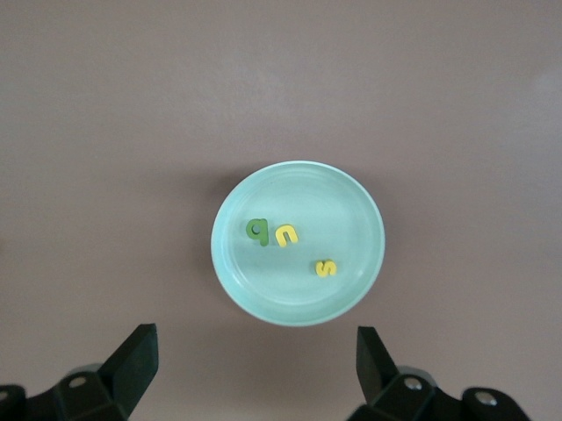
Depth of the blue plate near (272, 280) from the viewer? Report lengths in cm. Digits only.
42
Does the blue plate near (272, 280) fit in 50 centimeters of space side to side? Return a boolean.
True
